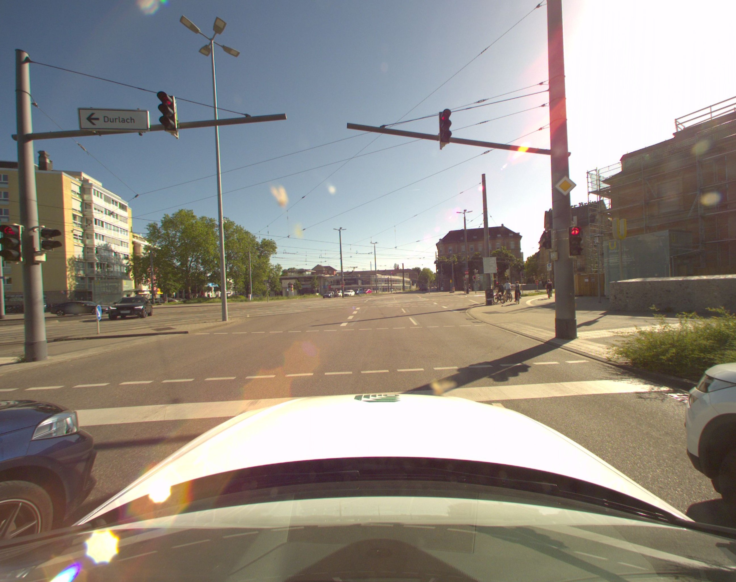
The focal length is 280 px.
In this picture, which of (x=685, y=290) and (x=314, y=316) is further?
(x=314, y=316)

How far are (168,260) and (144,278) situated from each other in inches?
213

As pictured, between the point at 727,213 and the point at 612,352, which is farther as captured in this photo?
the point at 727,213

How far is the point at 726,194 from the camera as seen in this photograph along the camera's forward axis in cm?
2053

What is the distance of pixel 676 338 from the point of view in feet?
15.8

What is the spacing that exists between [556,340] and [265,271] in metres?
73.2

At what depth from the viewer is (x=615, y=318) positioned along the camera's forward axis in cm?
1057

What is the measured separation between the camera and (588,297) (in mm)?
22048

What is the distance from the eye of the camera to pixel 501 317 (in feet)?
44.3

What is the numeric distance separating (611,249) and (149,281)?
239 feet

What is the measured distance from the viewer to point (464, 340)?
26.7 ft

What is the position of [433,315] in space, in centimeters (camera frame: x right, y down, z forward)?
(355, 147, 1612)

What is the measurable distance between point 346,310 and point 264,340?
38.0ft

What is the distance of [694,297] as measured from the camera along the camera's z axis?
1065 cm

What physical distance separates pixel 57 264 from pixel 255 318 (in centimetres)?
5475

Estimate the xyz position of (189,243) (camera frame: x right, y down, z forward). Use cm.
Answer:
(-3629, -887, 5432)

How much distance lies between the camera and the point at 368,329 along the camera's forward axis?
10.8 meters

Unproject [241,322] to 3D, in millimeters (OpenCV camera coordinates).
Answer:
(-6846, 1696, 14347)

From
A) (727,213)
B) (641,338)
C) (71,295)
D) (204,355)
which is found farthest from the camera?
(71,295)

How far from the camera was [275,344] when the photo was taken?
8127 millimetres

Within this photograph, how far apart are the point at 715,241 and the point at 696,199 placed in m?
3.74

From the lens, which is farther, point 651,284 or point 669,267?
point 669,267

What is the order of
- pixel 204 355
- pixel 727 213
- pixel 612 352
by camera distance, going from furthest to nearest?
pixel 727 213, pixel 204 355, pixel 612 352
